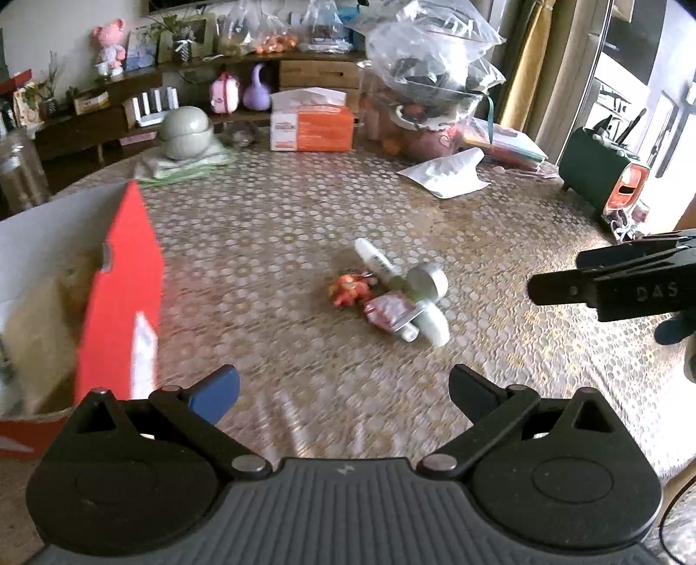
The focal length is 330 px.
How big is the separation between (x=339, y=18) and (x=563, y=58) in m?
1.18

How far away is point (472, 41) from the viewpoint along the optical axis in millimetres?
338

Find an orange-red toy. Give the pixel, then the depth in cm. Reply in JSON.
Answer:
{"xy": [348, 288], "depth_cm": 29.5}

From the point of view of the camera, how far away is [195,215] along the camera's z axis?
0.37 m

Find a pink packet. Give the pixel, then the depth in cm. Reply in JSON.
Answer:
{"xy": [387, 310], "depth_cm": 27.3}

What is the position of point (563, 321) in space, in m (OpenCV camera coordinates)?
(0.252, 0.038, 0.314)

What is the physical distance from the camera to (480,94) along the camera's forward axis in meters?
0.42

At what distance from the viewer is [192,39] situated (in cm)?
124.1

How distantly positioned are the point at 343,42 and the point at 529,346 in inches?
68.31

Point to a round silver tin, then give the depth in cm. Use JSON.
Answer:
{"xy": [428, 280], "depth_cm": 28.4}

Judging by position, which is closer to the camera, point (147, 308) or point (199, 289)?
point (147, 308)

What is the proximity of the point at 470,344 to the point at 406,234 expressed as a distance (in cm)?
15.9

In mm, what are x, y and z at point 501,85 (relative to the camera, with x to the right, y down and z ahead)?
(813, -1060, 1309)

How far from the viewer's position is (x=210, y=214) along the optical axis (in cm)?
37.5

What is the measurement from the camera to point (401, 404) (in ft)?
0.79

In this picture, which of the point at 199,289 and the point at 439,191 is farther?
the point at 439,191

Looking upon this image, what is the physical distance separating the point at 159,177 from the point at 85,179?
20.0 centimetres

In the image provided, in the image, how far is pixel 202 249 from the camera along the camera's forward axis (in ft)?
1.10

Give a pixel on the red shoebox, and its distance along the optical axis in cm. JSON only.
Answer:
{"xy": [120, 286], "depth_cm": 19.0}

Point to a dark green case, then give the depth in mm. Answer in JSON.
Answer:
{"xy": [597, 167], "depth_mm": 449}

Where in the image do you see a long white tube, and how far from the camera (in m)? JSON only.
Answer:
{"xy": [377, 262], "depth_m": 0.322}

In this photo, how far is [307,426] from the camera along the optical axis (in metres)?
0.22

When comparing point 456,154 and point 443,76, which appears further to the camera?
point 456,154
